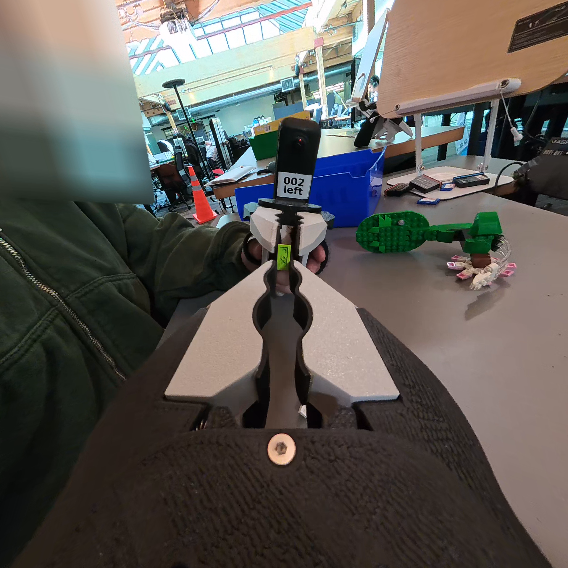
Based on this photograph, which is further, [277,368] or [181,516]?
[277,368]

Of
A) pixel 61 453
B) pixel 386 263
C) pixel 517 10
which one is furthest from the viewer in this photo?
pixel 517 10

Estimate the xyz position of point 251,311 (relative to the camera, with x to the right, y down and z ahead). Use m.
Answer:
(-0.013, 0.011, 0.094)

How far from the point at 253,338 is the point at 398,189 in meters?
0.586

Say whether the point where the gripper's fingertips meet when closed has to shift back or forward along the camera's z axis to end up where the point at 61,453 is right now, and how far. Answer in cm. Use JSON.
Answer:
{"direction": "forward", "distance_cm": 4.3}

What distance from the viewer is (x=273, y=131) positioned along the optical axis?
1.090 meters

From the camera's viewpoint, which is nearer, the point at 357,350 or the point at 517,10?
the point at 357,350

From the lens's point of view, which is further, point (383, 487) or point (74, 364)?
point (74, 364)

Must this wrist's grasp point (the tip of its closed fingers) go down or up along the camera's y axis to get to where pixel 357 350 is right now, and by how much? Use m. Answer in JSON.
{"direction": "down", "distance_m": 0.035}

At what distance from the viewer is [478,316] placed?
0.759 ft

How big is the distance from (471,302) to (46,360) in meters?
0.400

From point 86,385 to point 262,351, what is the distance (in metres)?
0.248

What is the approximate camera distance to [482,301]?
9.66 inches

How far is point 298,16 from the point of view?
499.8 centimetres

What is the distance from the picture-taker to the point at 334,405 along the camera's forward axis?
6.8cm

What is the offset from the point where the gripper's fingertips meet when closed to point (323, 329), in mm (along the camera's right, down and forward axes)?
(14, 30, -68)

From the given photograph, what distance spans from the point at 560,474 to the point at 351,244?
0.327 metres

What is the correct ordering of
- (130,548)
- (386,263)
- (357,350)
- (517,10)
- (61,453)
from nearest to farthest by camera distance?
(130,548), (357,350), (61,453), (386,263), (517,10)

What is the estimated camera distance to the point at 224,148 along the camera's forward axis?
5.579 feet

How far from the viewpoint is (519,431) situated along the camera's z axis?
15.3 cm

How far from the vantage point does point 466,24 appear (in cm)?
42.0

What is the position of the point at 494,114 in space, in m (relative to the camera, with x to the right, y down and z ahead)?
(0.393, -0.316, 0.445)

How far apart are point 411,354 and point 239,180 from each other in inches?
30.14

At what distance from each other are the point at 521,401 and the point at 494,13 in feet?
1.969

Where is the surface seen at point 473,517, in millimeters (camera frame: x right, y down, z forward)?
(33, 40, 41)

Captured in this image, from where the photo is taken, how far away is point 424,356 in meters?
0.210

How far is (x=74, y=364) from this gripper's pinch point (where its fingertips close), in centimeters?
22.2
